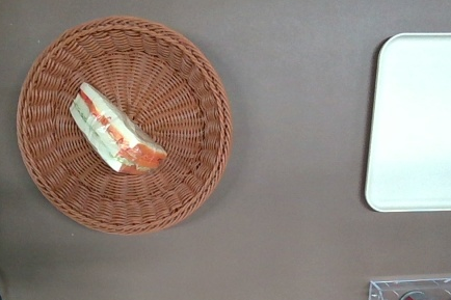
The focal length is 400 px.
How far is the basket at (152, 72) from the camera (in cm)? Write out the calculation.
True size ≈ 29.4 cm
Opposite edges: (124, 17), (124, 234)
Apparent size = 234 - 17 = 217 px
Distance = focal length · true size / apparent size = 400 · 29.4 / 217 = 54.2 cm
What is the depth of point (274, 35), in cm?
57.5
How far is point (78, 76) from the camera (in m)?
0.57
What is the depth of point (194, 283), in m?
0.67
